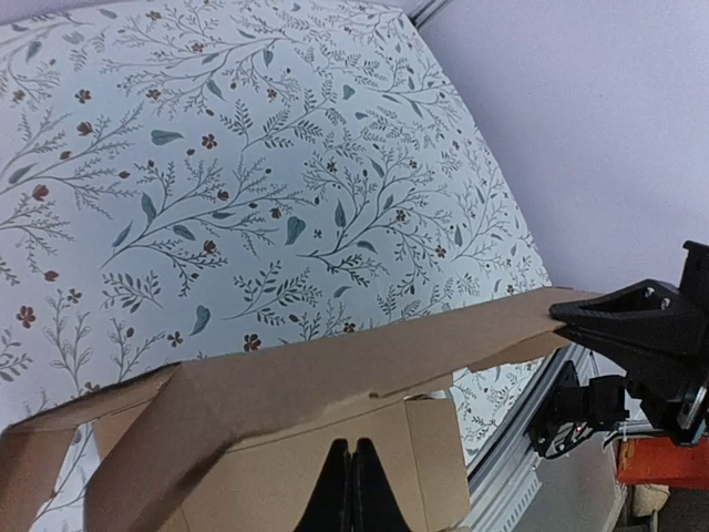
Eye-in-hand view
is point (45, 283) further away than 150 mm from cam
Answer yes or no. yes
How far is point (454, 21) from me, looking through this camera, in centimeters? 65
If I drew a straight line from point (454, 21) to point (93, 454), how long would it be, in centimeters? 87
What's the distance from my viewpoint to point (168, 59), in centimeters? 34
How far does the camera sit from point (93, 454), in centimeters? 22
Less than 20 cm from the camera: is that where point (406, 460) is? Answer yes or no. no
